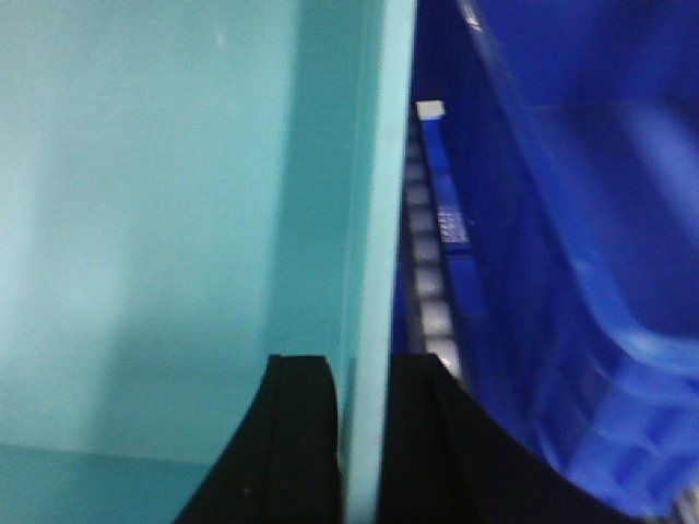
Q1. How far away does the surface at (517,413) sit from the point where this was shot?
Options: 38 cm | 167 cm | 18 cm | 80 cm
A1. 38 cm

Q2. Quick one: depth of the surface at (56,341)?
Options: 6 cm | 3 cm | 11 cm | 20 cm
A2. 20 cm

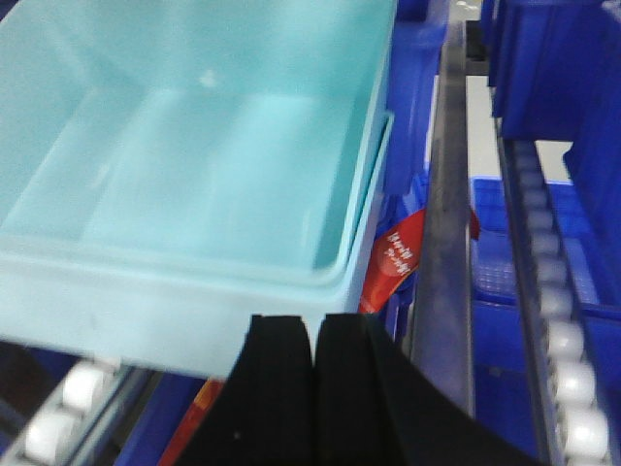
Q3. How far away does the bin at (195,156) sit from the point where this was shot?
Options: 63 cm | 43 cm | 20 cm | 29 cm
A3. 43 cm

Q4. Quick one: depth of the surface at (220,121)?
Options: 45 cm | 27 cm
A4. 45 cm

